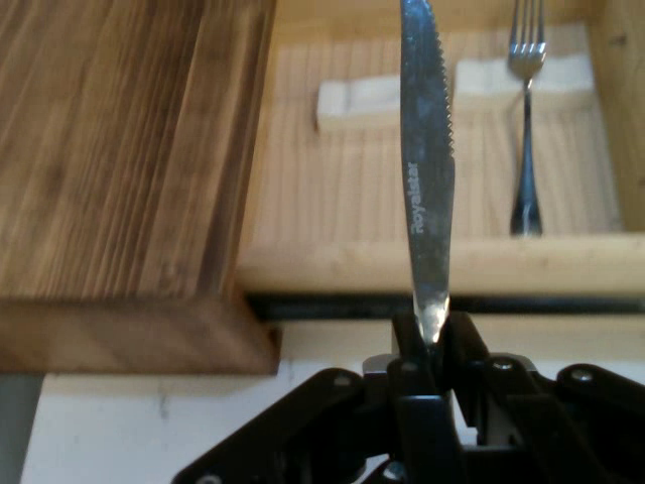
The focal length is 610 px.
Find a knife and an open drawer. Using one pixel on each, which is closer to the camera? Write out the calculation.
Knife: pixel (426, 180), depth ≈ 16.7 cm
Open drawer: pixel (334, 267), depth ≈ 36.0 cm
Compare the depths: 16.7 < 36.0
Closer: knife
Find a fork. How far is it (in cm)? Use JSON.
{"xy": [526, 121], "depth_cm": 47.7}
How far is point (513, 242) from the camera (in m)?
0.343
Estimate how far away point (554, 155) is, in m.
0.468
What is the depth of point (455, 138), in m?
0.493
